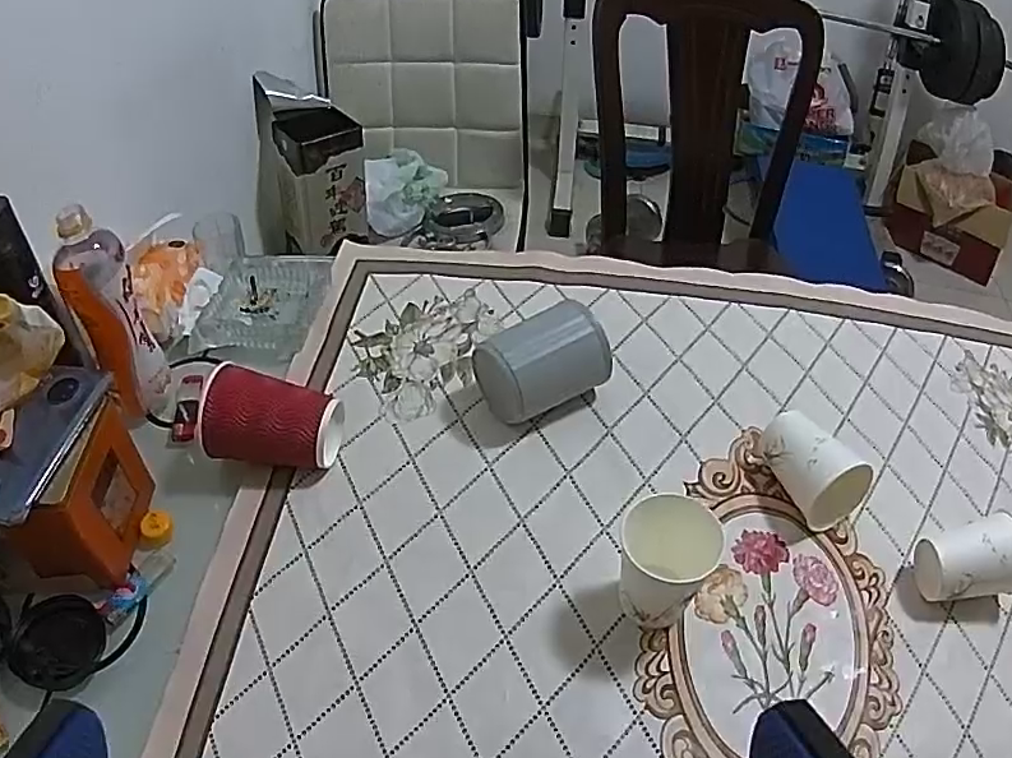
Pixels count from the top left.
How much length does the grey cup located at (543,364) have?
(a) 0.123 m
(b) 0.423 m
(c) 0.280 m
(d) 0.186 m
a
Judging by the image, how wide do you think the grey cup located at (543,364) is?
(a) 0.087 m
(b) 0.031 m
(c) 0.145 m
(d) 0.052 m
a
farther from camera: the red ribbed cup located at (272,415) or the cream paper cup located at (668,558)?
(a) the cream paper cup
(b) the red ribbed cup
b
